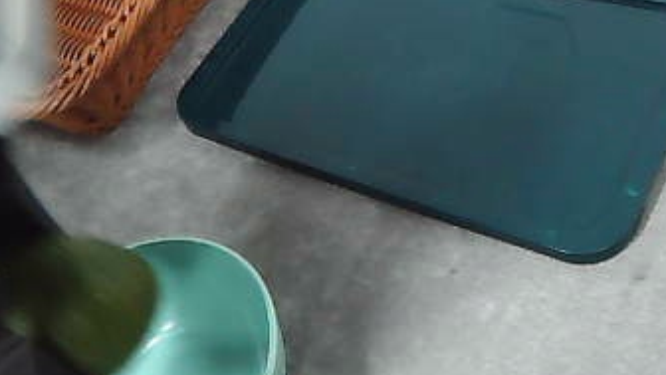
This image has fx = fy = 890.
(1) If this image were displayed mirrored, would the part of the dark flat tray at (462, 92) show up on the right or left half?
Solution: Left.
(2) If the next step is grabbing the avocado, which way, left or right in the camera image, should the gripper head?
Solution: Left.
